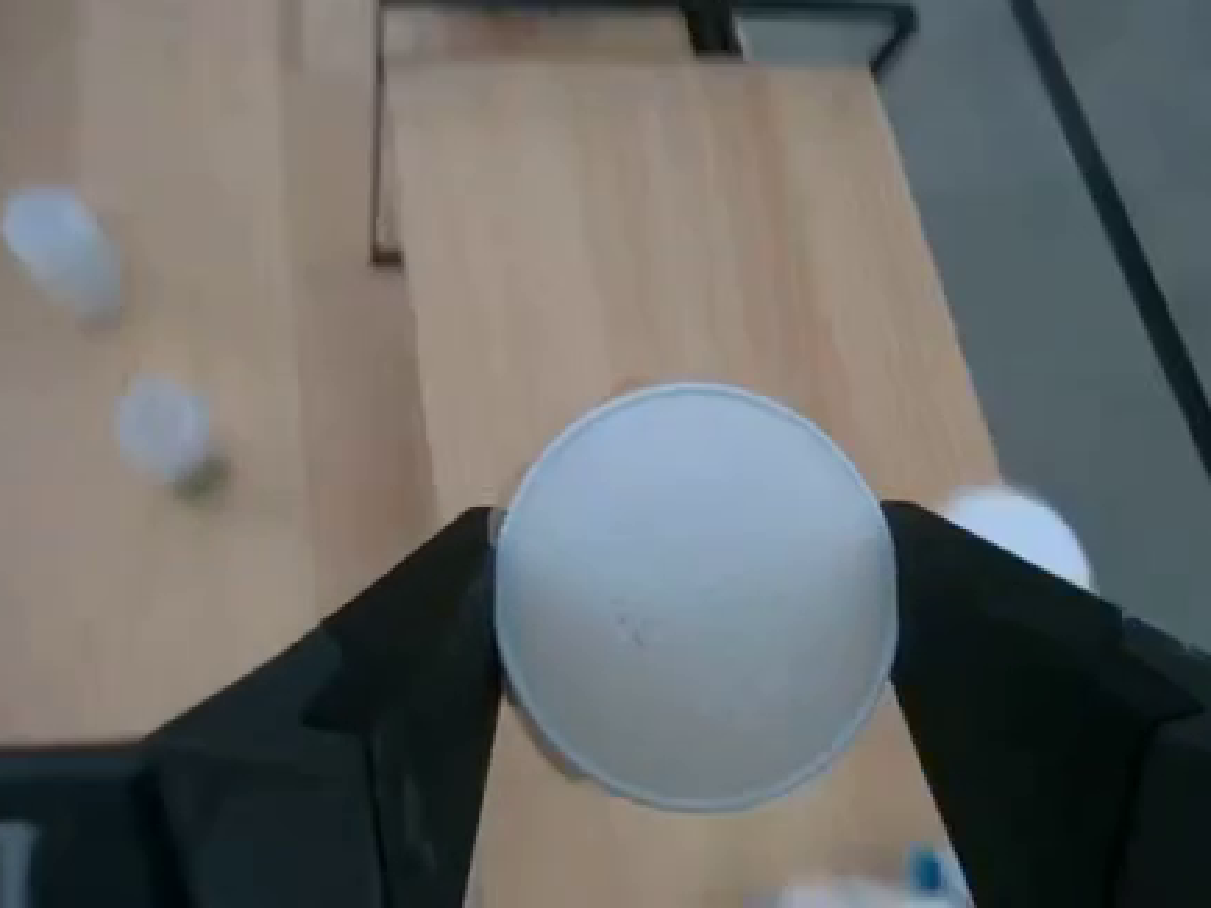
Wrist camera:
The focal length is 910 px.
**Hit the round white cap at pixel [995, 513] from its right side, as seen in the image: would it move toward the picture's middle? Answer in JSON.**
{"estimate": "yes"}

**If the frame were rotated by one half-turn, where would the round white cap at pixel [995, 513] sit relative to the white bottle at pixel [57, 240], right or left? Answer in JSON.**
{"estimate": "left"}

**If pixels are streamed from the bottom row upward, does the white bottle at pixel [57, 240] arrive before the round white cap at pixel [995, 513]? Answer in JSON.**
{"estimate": "no"}

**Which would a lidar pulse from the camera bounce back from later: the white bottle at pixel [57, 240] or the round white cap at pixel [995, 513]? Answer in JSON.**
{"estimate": "the white bottle"}

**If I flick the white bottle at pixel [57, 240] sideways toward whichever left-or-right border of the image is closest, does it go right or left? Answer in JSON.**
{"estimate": "left"}

